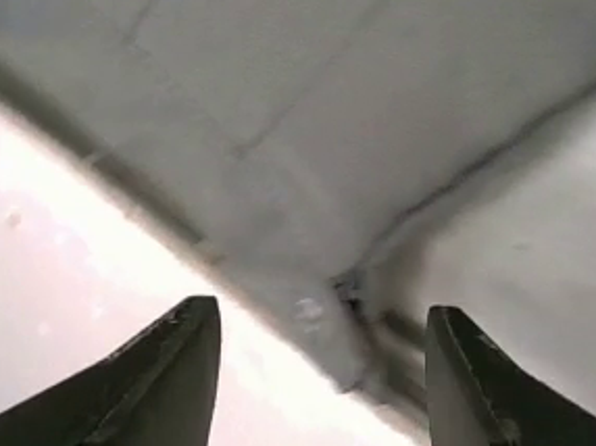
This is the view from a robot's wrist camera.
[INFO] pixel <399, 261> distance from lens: 21 cm
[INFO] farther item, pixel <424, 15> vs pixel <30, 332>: Pixel <30, 332>
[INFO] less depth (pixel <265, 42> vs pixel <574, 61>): Pixel <574, 61>
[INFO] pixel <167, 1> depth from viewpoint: 22 cm
